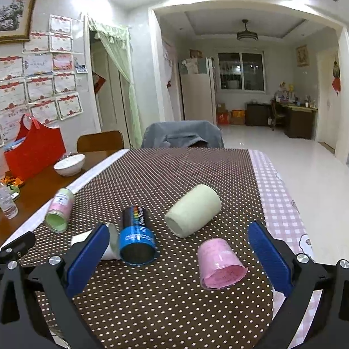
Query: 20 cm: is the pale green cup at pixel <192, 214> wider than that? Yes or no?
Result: no
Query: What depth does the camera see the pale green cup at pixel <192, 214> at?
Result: 31.5 cm.
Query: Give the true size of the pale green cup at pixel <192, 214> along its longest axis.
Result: It comes to about 11.9 cm.
